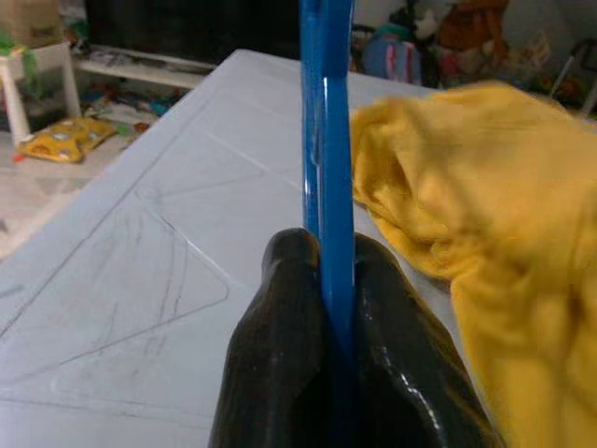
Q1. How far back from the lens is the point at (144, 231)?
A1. 23.4 cm

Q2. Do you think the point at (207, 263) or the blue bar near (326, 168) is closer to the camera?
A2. the blue bar near (326, 168)

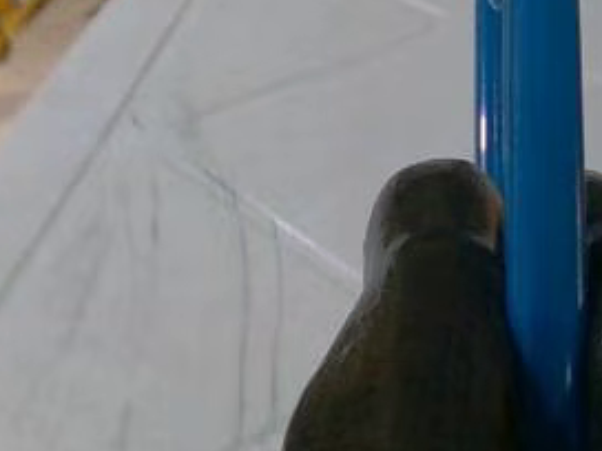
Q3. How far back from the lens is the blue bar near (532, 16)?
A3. 7.9 cm

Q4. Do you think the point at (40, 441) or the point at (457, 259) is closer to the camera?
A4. the point at (457, 259)

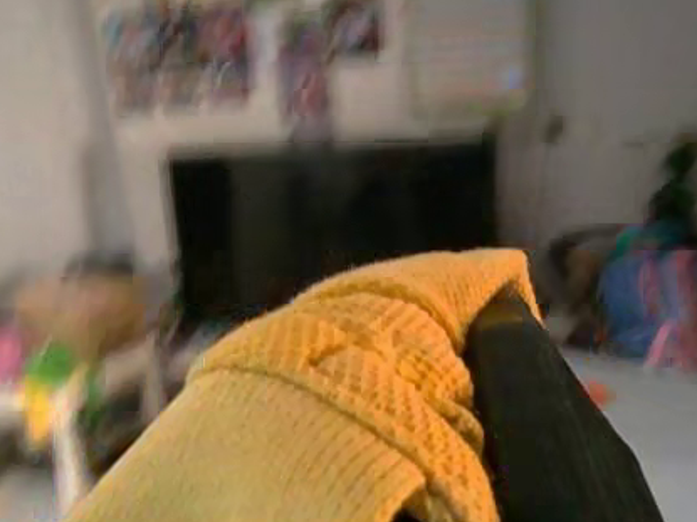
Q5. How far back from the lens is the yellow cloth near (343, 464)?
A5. 5.9 cm

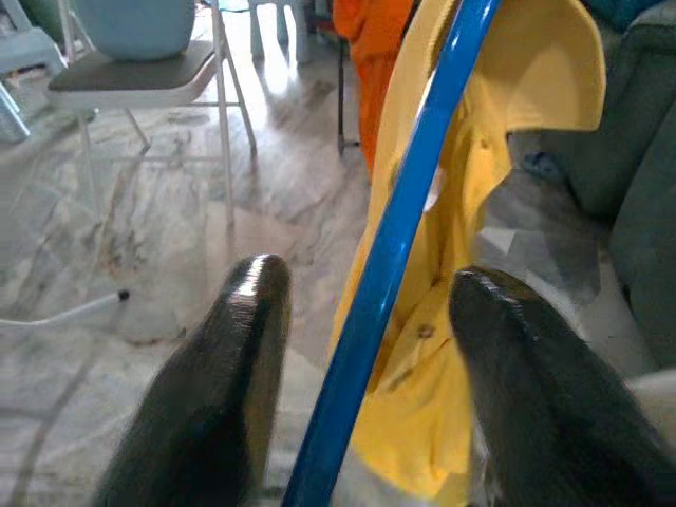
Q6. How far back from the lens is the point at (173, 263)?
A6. 112.6 cm

